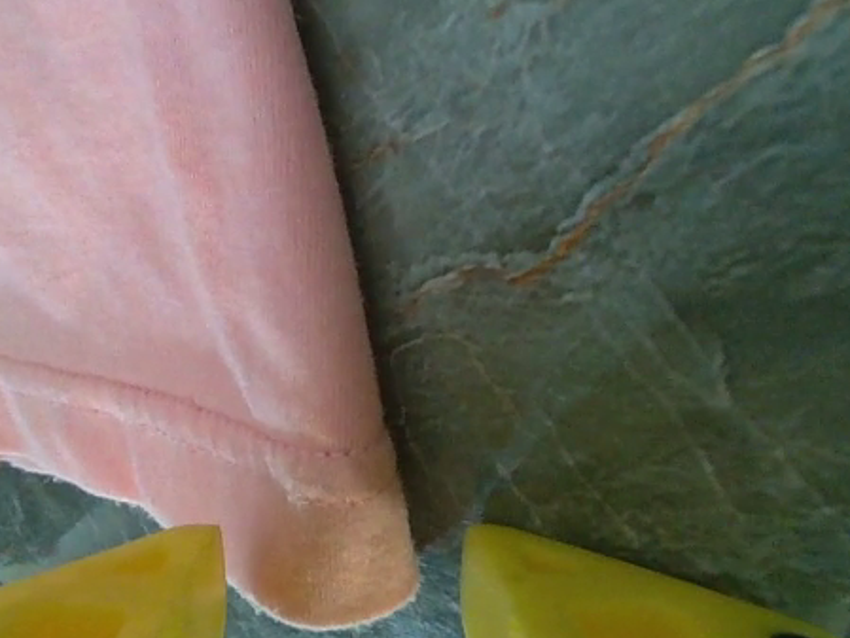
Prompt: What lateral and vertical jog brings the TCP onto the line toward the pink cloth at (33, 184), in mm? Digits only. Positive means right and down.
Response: -51, -33

